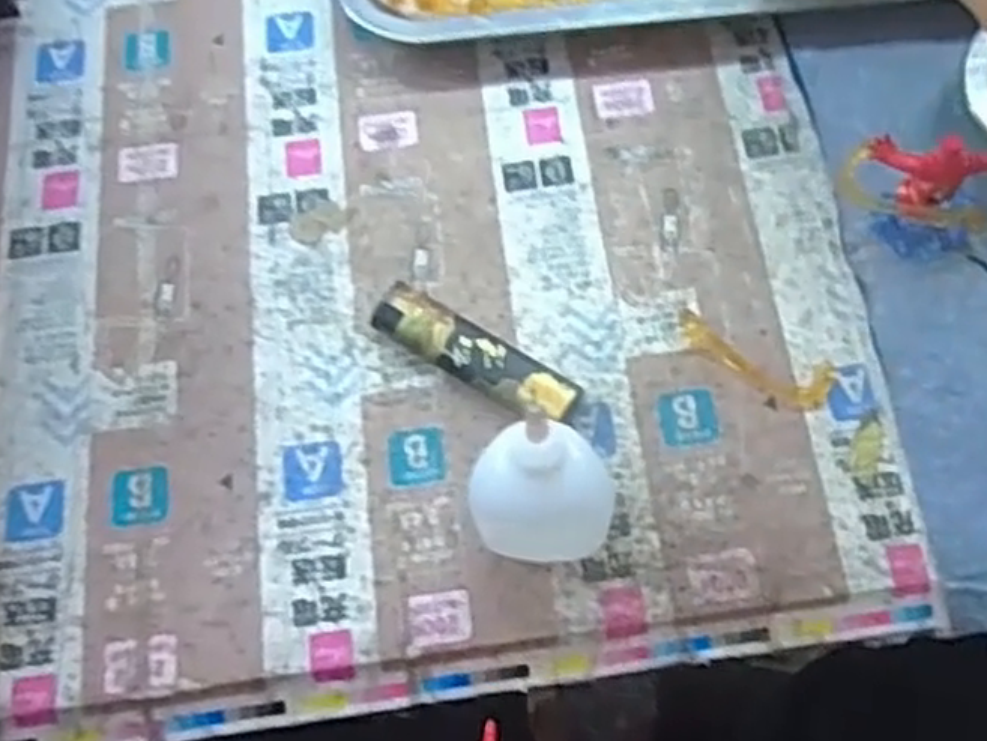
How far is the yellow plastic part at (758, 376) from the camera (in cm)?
38.7
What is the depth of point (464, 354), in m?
0.379
